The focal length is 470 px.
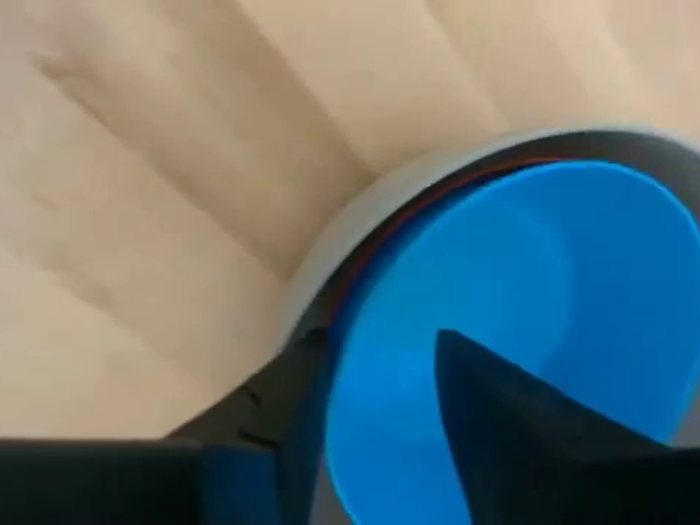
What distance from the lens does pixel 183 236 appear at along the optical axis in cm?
15.5

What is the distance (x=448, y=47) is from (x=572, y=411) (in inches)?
4.86

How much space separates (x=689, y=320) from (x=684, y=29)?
0.109 m

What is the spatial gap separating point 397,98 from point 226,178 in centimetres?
6.1

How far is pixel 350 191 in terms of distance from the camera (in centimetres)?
16.2

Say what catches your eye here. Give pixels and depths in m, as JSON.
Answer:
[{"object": "light blue bowl", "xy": [556, 277], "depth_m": 0.149}]

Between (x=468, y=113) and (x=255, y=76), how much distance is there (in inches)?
2.82

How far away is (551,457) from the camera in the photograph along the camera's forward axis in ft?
0.198

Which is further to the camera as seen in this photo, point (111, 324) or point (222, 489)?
point (111, 324)

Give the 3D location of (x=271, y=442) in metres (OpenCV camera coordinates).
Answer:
(-0.009, 0.022, 0.057)

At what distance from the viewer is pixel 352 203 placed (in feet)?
0.534

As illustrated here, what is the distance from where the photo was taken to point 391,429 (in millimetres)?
138

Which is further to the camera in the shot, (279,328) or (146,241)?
(279,328)

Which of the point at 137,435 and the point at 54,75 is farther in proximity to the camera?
the point at 137,435

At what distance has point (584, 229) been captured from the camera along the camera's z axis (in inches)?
5.34

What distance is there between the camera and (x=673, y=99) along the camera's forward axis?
0.177 metres

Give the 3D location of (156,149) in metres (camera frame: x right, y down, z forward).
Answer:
(-0.059, -0.034, 0.143)

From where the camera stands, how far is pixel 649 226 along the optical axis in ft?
0.411
